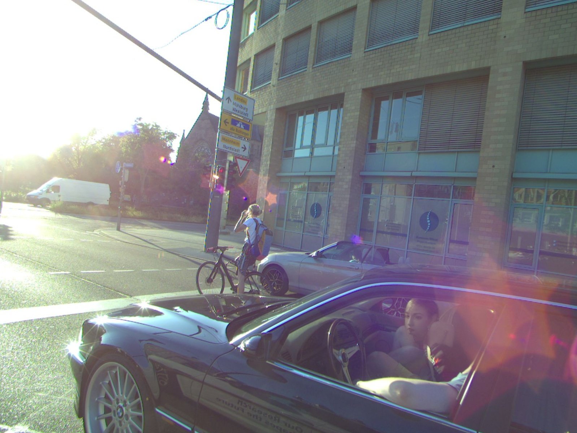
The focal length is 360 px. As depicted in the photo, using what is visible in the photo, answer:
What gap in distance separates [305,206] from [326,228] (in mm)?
1698

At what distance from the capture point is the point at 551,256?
10437 mm

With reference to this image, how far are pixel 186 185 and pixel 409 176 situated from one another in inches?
1844

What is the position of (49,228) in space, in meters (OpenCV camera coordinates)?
(-10.42, 0.53, 15.79)

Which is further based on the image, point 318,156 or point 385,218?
point 318,156

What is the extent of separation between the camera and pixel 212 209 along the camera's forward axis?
71161 mm

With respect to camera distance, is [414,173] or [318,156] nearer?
[414,173]

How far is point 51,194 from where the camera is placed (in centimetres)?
3281

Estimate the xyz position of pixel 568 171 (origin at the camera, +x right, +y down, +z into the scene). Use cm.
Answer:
(825, -129, 1033)

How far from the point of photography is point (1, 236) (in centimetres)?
1108

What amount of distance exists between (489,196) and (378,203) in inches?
168

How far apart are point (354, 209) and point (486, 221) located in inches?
199

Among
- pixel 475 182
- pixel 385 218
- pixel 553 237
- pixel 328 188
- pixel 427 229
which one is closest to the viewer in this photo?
pixel 553 237

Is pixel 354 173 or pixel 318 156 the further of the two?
pixel 318 156

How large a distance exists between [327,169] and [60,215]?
1846 centimetres

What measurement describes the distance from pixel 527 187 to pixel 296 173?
9655mm

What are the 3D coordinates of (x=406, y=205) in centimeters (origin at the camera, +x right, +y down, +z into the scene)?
(447, -41, 1337)

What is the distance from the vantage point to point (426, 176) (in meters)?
12.7

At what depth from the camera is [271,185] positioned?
18.6 metres

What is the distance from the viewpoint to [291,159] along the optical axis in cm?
1829

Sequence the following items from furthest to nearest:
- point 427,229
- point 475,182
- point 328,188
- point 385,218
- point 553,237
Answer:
point 328,188 > point 385,218 > point 427,229 > point 475,182 > point 553,237

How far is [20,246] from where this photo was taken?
975 centimetres

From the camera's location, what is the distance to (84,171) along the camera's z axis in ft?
241
